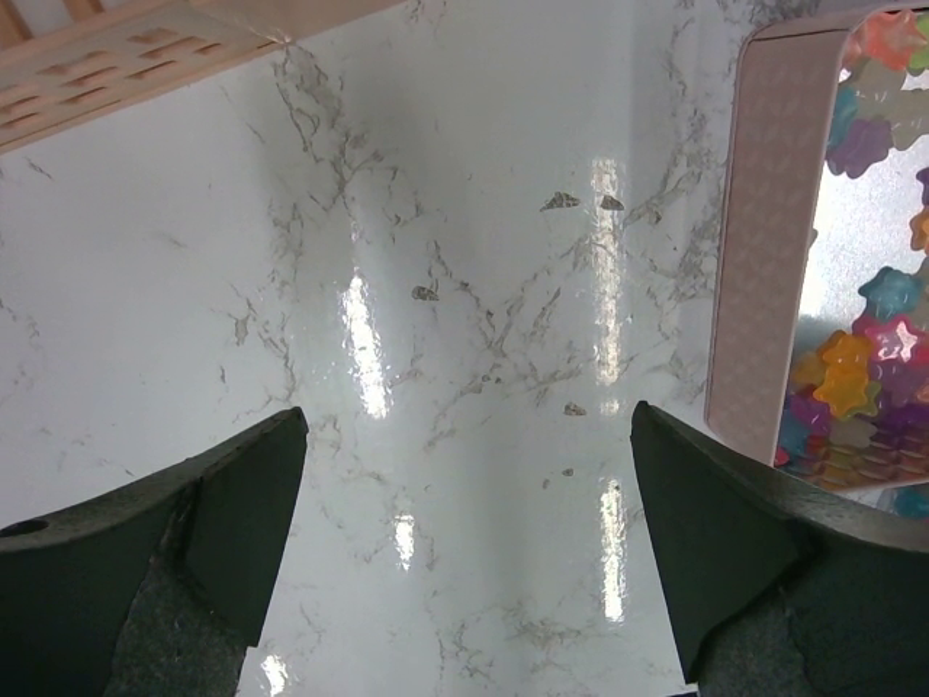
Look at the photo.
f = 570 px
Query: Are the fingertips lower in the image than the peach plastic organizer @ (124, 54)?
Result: Yes.
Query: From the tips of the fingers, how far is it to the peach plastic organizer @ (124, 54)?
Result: Straight-line range from the fingertips to the peach plastic organizer @ (124, 54): 117 mm.
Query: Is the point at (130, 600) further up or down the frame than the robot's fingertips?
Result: The point at (130, 600) is further down in the frame.
